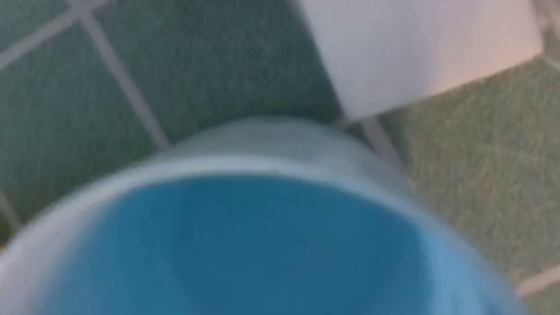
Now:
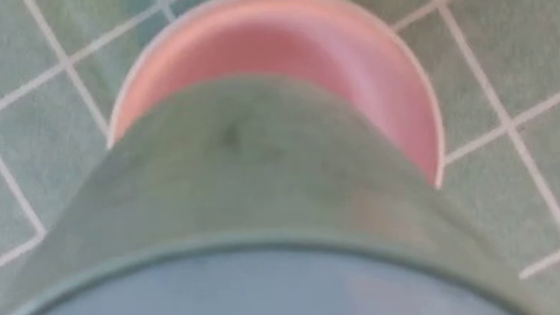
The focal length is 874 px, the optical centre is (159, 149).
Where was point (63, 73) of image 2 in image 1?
out of view
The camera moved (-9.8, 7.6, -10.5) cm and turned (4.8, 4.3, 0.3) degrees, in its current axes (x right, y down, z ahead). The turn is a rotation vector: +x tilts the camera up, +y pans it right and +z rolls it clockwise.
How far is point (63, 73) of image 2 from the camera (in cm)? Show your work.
In image 1: out of view, so can't triangulate
Depth by eye ≈ 29.8 cm
